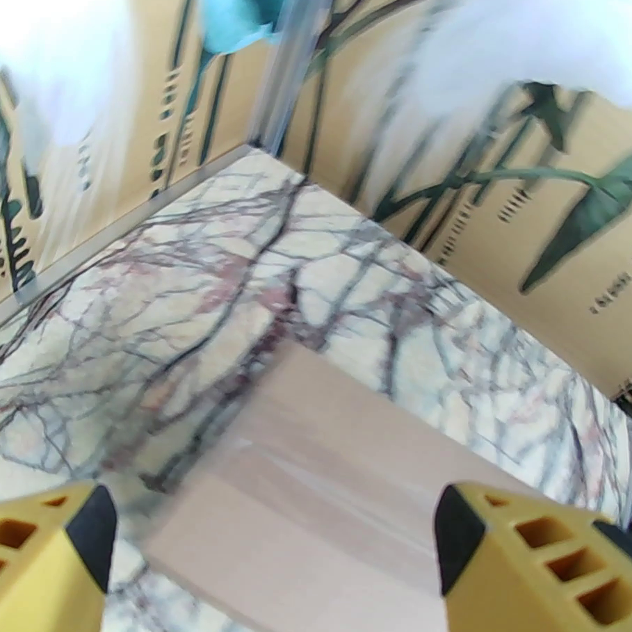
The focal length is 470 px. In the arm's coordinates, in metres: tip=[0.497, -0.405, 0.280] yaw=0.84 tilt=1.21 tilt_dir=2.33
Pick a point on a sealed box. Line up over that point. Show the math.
Sealed box: at (318, 468)
Going straight down, the gripper lands at: (205, 552)
Error right in the picture ≈ 0.048 m
Error up in the picture ≈ 0.039 m
Picture right, in the arm's axes = (cos(yaw), sin(yaw)) = (cos(0.84), sin(0.84)) = (0.667, 0.745)
Picture up, in the arm's axes = (-sin(yaw), cos(yaw)) = (-0.745, 0.667)
Move = error right × picture right + error up × picture up = 0.048 × (0.667, 0.745) + 0.039 × (-0.745, 0.667) = (0.003, 0.062) m
Goal = tip + move = (0.497, -0.405) + (0.003, 0.062) = (0.500, -0.343) m
Distance to move = √(0.003² + 0.062²) = 0.062 m
Lined up before moving (within 0.02 m)? 0.062 ≥ 0.02, so no
